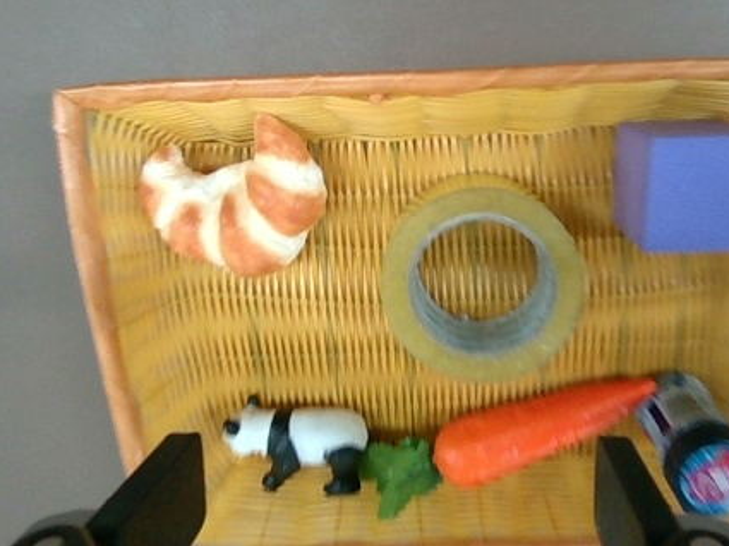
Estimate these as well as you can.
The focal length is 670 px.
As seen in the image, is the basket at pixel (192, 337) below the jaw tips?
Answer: No.
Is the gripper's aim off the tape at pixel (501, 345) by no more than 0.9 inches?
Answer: no
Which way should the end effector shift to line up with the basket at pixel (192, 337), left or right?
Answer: For alignment with the basket at pixel (192, 337), the direction of travel is left.
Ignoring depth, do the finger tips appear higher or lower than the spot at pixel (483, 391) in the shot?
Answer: In the shot, the finger tips appear lower than the spot at pixel (483, 391).
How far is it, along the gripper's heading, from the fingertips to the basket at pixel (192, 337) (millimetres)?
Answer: In the pointing direction, the distance still to close between the jaws and the basket at pixel (192, 337) is 247 millimetres.
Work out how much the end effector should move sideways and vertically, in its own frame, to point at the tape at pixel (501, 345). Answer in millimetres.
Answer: In the gripper frame, pointing the fingers straight at the tape at pixel (501, 345) calls for a shift of 45 millimetres right and 27 millimetres down.
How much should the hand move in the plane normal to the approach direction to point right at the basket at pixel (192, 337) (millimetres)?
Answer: The in-plane displacement from the gripper axis to the basket at pixel (192, 337) amounts to 145 millimetres left and 30 millimetres down.
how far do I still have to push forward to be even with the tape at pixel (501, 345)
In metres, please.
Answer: The approach depth from the fingertips to the tape at pixel (501, 345) is about 0.215 metres.
